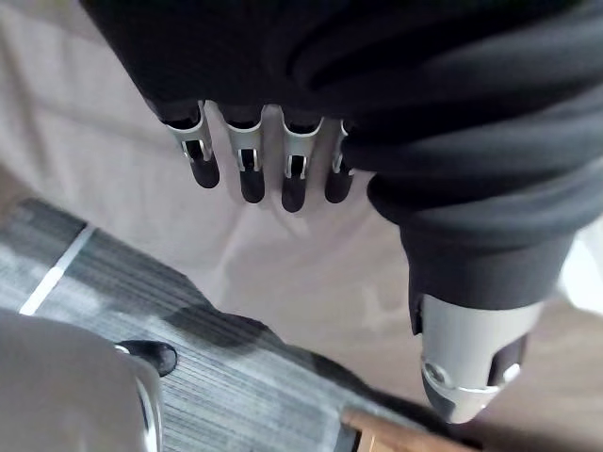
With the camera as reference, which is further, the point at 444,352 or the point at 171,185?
the point at 171,185

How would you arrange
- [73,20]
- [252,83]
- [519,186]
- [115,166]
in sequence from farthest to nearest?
[115,166] → [73,20] → [252,83] → [519,186]

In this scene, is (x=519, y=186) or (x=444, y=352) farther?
(x=444, y=352)

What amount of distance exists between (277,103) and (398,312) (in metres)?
0.20

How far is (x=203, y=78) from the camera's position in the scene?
75mm

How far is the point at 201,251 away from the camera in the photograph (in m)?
0.26

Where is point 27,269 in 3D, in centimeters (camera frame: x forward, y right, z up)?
(50.9, -49.8, -6.1)

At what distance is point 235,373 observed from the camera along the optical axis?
23.78 inches

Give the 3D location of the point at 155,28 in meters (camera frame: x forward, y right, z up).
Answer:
(0.063, -0.033, 0.046)

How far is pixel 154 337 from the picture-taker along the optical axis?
56.1 centimetres

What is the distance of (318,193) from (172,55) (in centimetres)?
12.0

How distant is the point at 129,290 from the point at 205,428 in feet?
1.01

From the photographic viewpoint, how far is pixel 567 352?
0.673 ft

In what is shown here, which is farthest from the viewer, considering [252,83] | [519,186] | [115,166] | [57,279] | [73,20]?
[57,279]

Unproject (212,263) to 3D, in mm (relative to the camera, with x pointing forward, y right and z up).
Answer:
(273, -91, -27)

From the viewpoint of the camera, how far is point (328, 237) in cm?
20.9

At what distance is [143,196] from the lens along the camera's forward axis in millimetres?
227

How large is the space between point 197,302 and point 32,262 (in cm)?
29.2

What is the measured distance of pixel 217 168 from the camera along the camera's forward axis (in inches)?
6.38

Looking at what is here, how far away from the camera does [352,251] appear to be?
208 mm

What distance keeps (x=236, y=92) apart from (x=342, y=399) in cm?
73.8
